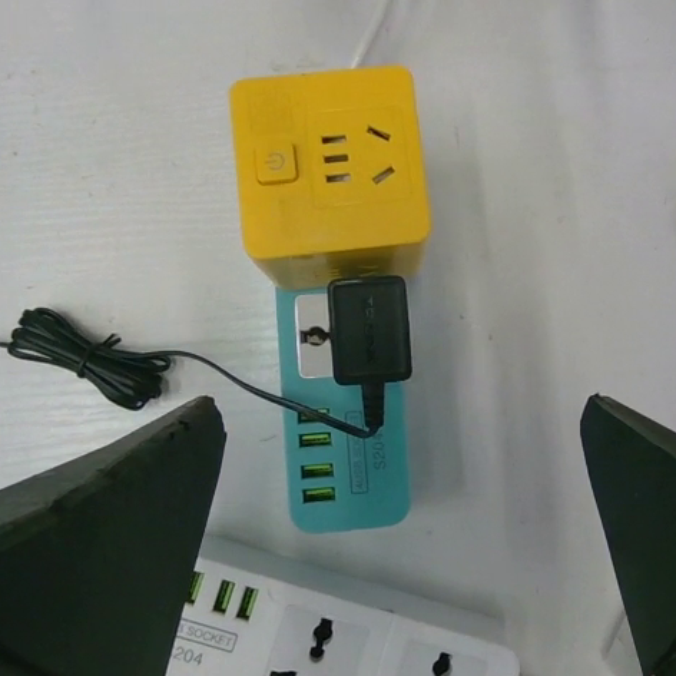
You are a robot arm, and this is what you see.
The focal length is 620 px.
Q1. Which sideways direction should the gripper take to line up with the white power strip at x=279, y=619?
A1. Left.

Q2. Is the yellow socket block at x=330, y=161 horizontally offset to the right of the gripper?
A2. No.

Q3. On the screen, to get to the white power strip at x=279, y=619, which vertical direction does the yellow socket block at x=330, y=161 need to take?
A3. Down.

Q4. After the gripper moves 10 centimeters in its pointing direction, are the fingertips beyond the point level with the yellow socket block at x=330, y=161?
A4. Yes.

